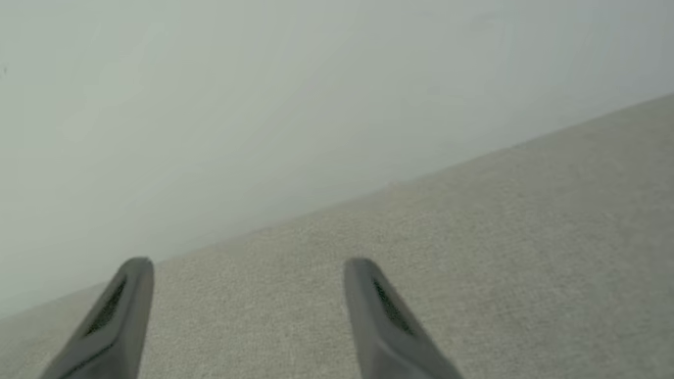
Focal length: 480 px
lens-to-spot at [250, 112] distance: 60 cm
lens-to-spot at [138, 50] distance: 56 cm
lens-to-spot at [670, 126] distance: 40 cm
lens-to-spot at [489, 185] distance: 41 cm
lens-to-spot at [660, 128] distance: 40 cm
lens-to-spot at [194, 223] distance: 67 cm
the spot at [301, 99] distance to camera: 60 cm
